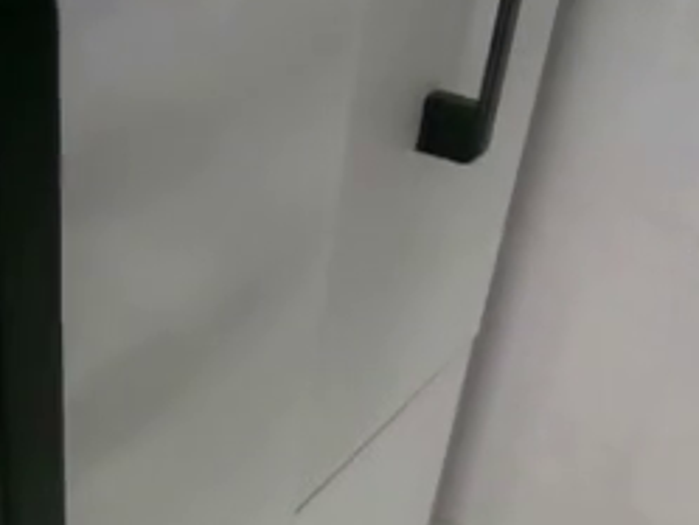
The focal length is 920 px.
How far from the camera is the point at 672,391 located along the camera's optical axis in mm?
522

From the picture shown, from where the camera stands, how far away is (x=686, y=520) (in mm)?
544

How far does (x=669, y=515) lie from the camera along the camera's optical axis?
1.802 ft

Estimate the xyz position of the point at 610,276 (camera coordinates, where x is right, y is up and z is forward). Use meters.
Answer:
(0.145, -0.009, 0.519)

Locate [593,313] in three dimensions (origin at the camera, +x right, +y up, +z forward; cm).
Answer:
(13.9, -3.0, 53.0)

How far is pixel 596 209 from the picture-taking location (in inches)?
20.06

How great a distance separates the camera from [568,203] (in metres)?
0.517

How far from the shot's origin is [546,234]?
530 mm

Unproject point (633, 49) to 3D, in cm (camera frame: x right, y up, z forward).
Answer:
(14.2, 10.6, 47.3)

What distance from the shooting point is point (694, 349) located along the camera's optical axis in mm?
508

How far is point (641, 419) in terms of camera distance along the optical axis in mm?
537

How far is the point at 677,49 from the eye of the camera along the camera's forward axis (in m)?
0.463
